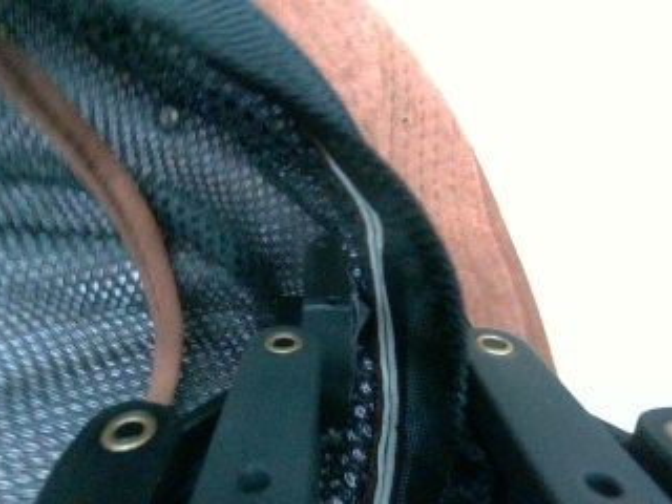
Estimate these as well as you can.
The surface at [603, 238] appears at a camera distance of 174 mm.
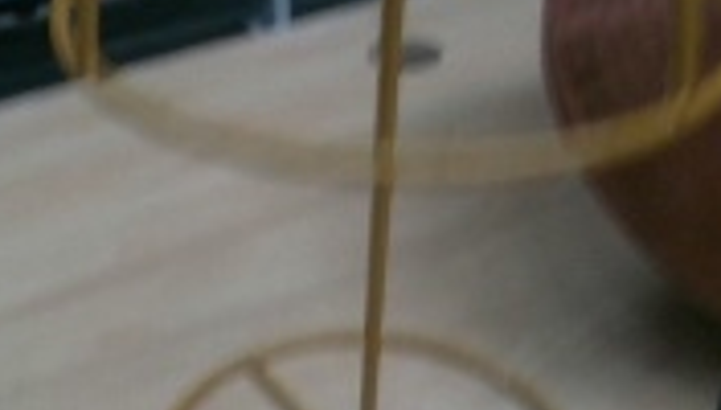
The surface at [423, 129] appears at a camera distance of 541 mm.
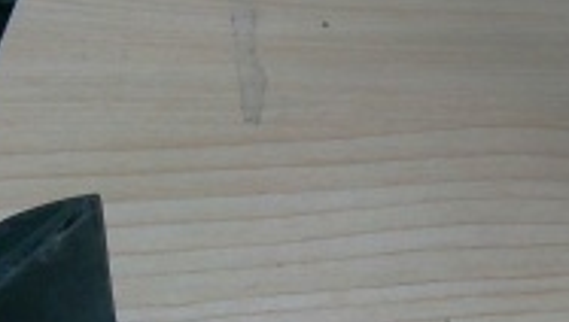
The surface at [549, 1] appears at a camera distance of 277 mm.
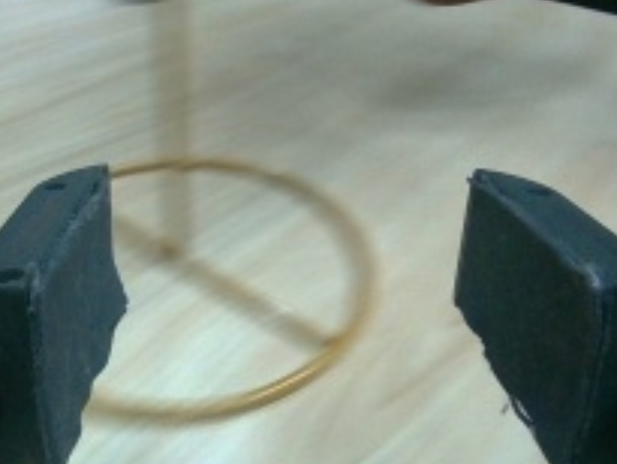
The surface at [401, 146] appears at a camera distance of 373 mm.
